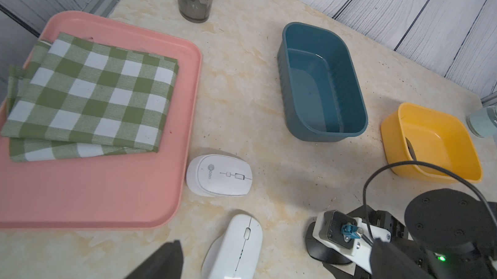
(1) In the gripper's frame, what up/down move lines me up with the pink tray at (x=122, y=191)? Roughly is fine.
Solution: It's 10 cm down in the gripper's frame.
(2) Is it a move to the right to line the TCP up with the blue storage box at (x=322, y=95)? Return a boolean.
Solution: True
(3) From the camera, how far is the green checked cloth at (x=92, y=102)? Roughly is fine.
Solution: It's 28 cm away.
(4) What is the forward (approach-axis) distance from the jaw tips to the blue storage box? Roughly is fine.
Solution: The blue storage box is 39 cm ahead.
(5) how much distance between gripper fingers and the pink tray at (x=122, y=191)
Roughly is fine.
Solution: Approximately 26 cm.
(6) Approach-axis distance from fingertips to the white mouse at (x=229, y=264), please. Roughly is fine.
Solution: Something like 10 cm.
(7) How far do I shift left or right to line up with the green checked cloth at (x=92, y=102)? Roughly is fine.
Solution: 24 cm to the left or so.
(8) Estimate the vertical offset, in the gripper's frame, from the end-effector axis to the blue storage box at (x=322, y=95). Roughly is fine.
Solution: Shift 6 cm down.
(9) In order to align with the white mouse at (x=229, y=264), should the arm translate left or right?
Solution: That's left.
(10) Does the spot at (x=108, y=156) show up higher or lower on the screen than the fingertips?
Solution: The spot at (x=108, y=156) is higher in the image.
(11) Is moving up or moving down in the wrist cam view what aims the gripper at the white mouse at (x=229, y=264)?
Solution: Move the hand down.
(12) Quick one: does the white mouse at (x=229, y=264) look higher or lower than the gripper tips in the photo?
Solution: In the photo, the white mouse at (x=229, y=264) appears lower than the gripper tips.
